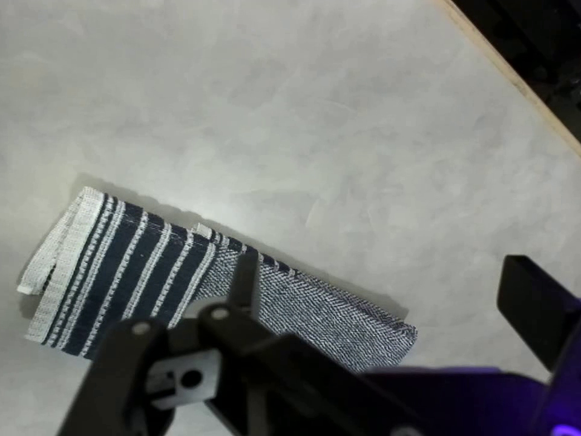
Guess how far the point at (108, 151) is from the lens. Round it. Reply in plain English. The camera is 33 cm from the point at (108, 151).
i need the depth for the point at (489, 415)
Round it. Reply in plain English. Roughly 8 cm from the viewpoint.
So how far away from us is the point at (564, 214) in this picture? Round it. Reply in plain English. That's 53 cm.
camera to the point at (411, 195) distance pls
Round it. Reply in plain English. 44 cm.
